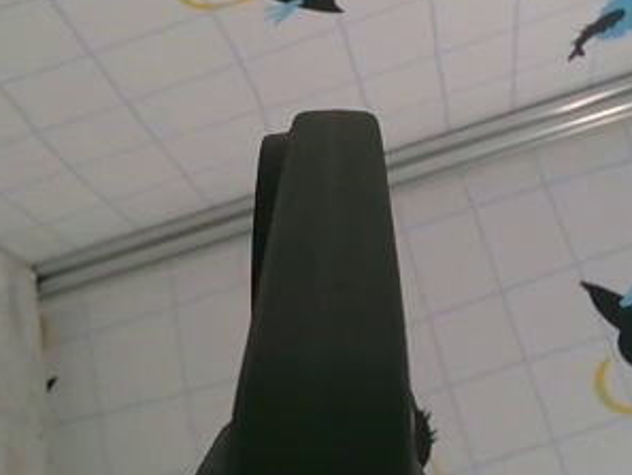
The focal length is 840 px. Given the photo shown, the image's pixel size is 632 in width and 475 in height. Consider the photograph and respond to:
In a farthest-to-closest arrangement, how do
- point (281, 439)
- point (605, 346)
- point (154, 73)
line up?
point (605, 346) > point (154, 73) > point (281, 439)

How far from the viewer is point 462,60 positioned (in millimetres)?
733

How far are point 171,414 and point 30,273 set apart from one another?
19.7 cm

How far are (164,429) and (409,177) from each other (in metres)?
0.348

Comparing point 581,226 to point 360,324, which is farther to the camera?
point 581,226

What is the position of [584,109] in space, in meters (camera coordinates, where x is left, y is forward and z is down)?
(-0.267, 0.829, -0.127)

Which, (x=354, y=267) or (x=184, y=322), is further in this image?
(x=184, y=322)

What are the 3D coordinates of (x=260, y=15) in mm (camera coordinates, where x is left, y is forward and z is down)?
(41, 607, -164)

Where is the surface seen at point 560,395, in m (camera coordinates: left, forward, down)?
(-0.222, 0.774, 0.142)

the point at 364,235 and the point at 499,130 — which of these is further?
the point at 499,130

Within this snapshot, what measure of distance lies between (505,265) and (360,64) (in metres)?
0.257

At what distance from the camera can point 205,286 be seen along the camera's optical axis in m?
0.873

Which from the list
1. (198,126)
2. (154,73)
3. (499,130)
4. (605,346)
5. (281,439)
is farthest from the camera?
(499,130)

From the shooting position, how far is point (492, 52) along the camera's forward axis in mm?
730

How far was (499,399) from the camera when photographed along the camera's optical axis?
30.82 inches

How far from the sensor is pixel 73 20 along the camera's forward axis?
558 millimetres

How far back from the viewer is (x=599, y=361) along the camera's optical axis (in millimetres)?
777

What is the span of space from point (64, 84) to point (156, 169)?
0.165m

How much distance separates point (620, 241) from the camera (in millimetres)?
807

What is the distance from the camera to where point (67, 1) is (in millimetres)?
539

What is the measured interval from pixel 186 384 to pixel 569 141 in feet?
1.500

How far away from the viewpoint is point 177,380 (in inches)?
33.31

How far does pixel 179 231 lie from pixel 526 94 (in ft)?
1.233
